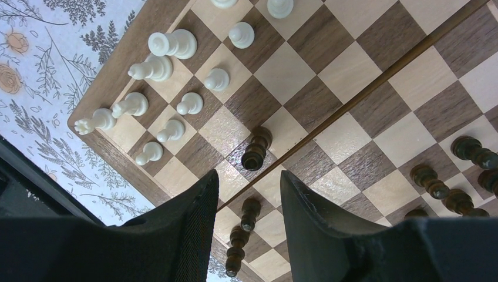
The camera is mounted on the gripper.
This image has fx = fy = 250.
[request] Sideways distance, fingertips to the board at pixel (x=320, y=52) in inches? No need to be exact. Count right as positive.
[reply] 2
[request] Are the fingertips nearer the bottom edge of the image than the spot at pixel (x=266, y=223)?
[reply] no
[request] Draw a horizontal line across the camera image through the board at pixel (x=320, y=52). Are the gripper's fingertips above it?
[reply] no
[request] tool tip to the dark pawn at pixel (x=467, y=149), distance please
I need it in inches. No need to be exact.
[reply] 6
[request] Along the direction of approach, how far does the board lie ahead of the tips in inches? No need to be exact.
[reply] 3
